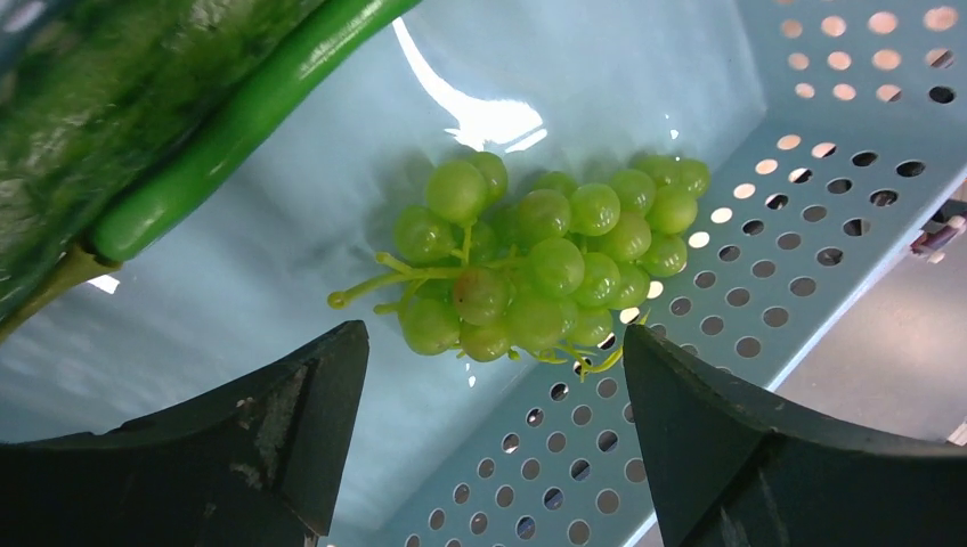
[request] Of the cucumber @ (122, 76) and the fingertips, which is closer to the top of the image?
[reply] the cucumber @ (122, 76)
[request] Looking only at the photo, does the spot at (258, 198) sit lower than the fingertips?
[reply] no
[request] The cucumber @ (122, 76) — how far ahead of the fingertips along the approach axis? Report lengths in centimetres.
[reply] 1.2
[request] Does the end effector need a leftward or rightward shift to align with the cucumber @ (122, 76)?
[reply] left
